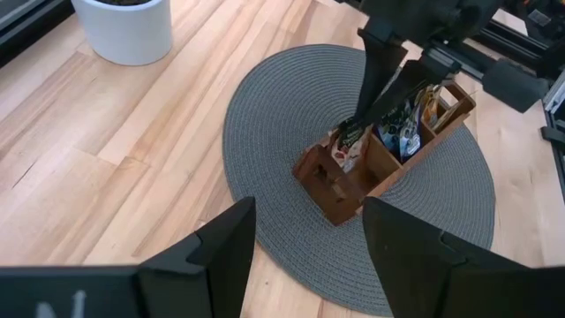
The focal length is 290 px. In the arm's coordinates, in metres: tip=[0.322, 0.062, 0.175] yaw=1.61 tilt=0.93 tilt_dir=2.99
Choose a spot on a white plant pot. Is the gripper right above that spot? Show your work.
White plant pot: at (126, 29)
Where the gripper would land: (246, 284)
Gap right in the picture ≈ -0.150 m
Gap up in the picture ≈ 0.226 m
Picture right, in the arm's axes = (cos(yaw), sin(yaw)) = (cos(1.61), sin(1.61)) = (-0.039, 0.999)
Picture up, in the arm's axes = (-sin(yaw), cos(yaw)) = (-0.999, -0.039)
Move = gap right × picture right + gap up × picture up = -0.150 × (-0.039, 0.999) + 0.226 × (-0.999, -0.039) = (-0.220, -0.159) m
New position = tip + move = (0.322, 0.062) + (-0.220, -0.159) = (0.102, -0.097) m
Distance to move = √((-0.220)² + (-0.159)²) = 0.271 m
Lined up (within 0.02 m)? 0.271 ≥ 0.02, so no
